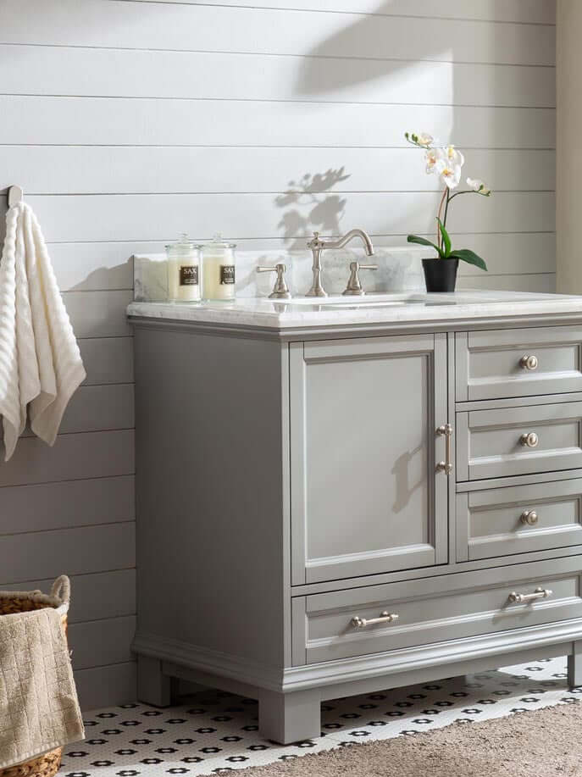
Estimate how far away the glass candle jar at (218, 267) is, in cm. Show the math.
Edge pixels: (217, 240), (218, 301)
Real span ≈ 13.7 cm
Span in pixels = √((218 - 217)² + (301 - 240)²) = 61 px
Focal length ≈ 1500 px
Distance from the camera = focal length · real span / span in pixels = 1500 · 13.7 / 61 = 336.9 cm
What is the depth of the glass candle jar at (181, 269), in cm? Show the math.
Edge pixels: (182, 236), (185, 302)
Real span ≈ 14.6 cm
Span in pixels = √((185 - 182)² + (302 - 236)²) = 66 px
Distance from the camera = focal length · real span / span in pixels = 1500 · 14.6 / 66 = 331.8 cm
